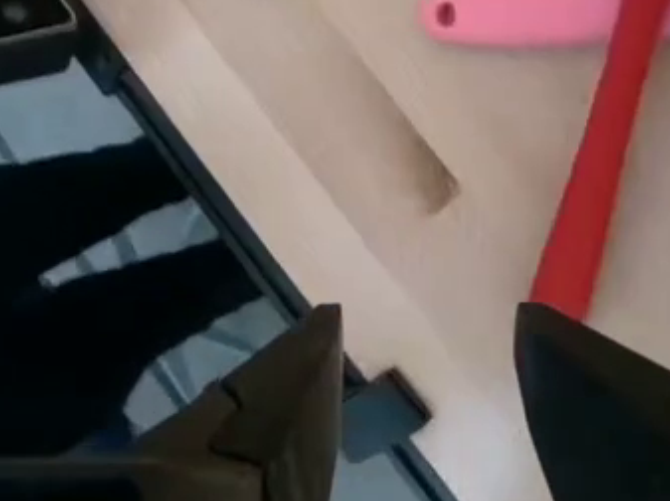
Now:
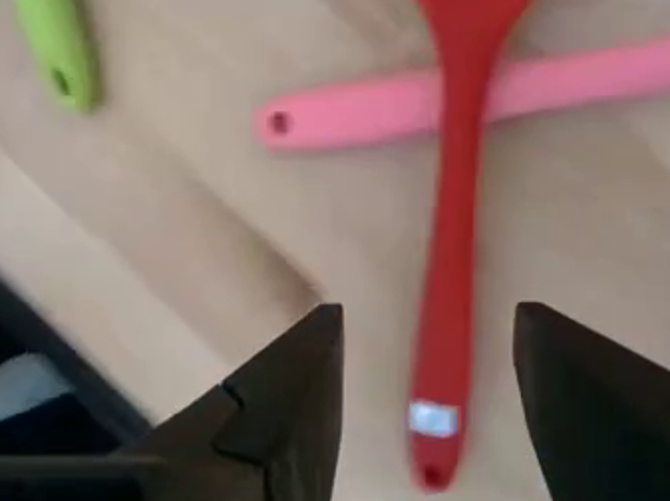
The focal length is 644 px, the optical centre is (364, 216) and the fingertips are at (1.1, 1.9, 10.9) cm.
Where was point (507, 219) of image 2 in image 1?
[667, 139]
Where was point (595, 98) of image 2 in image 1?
out of view
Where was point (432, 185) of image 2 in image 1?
[590, 98]
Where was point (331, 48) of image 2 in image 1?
out of view
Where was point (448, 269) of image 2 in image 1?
[590, 182]
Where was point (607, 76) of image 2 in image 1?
out of view
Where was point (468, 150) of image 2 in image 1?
[636, 67]
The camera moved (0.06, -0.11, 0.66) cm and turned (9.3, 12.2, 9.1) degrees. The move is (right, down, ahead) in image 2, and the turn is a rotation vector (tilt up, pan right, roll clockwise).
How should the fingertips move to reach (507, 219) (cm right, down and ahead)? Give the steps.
Same point in image 1: (667, 139)
Lens distortion: small
Corrected for the turn = (667, 139) rotated by (-9.3, -12.2, -9.1) degrees = (504, 213)
Shift in y = 213 - 219 = -6 px, too small to triangulate
Depth by eye: about 16.7 cm
Right of the camera = (x - centre x) * depth / focal length = (507 - 364) * 16.7 / 644 = 3.7 cm
Down from the camera = (y - centre y) * depth / focal length = (219 - 216) * 16.7 / 644 = 0.1 cm
From the fingertips = (right, down, depth) - fingertips = (3.7, 0.1, 16.7) - (1.1, 1.9, 10.9) = (2.6, -1.8, 5.8) cm
Is that point where the fingertips would close? no
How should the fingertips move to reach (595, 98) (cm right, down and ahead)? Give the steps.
Same point in image 1: out of view, so can't triangulate
Depth by eye: about 14.8 cm
Right of the camera = (x - centre x) * depth / focal length = (595 - 364) * 14.8 / 644 = 5.3 cm
Down from the camera = (y - centre y) * depth / focal length = (98 - 216) * 14.8 / 644 = -2.7 cm
From the fingertips = (right, down, depth) - fingertips = (5.3, -2.7, 14.8) - (1.1, 1.9, 10.9) = (4.2, -4.6, 3.9) cm
Is that point where the fingertips would close? no
